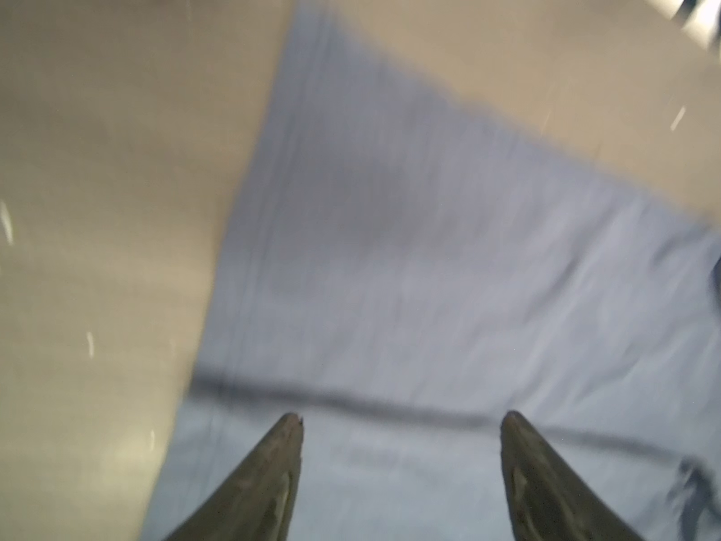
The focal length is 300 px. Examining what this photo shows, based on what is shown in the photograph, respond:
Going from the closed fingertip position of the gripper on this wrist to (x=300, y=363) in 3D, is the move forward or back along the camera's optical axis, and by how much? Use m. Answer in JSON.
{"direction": "forward", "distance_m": 0.102}

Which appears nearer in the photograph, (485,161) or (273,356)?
(273,356)

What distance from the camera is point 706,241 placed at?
0.287 m

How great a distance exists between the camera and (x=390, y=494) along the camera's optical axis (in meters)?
0.209

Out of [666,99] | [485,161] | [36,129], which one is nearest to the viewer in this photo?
[36,129]

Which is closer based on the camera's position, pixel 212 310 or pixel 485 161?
pixel 212 310

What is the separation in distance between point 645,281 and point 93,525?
0.437 m

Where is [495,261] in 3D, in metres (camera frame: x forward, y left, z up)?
(0.227, -0.107, 0.007)

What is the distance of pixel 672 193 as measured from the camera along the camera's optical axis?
0.275m

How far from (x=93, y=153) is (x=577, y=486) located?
9.51 inches

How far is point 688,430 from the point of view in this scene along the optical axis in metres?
0.278

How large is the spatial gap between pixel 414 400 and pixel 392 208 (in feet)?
0.416

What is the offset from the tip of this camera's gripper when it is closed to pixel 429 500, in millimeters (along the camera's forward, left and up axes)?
(120, -39, -105)

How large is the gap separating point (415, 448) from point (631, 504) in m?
0.235

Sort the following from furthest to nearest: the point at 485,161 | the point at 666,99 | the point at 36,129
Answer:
the point at 666,99 > the point at 485,161 > the point at 36,129

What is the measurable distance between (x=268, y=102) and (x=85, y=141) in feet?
0.314

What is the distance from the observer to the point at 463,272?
0.725ft

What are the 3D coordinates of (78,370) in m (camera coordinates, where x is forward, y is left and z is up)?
(0.176, 0.144, -0.048)

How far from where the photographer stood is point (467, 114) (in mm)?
222

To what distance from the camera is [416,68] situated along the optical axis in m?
0.214

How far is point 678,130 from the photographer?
27.9 cm

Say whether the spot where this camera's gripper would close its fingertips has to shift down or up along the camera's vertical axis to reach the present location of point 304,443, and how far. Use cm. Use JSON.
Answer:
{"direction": "down", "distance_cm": 5.3}

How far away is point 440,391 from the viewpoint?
8.51 inches

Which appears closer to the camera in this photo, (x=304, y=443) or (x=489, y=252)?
(x=304, y=443)

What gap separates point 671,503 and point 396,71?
454 millimetres

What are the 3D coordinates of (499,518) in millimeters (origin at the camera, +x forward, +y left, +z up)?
(229, -109, -180)

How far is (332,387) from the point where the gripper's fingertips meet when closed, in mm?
112
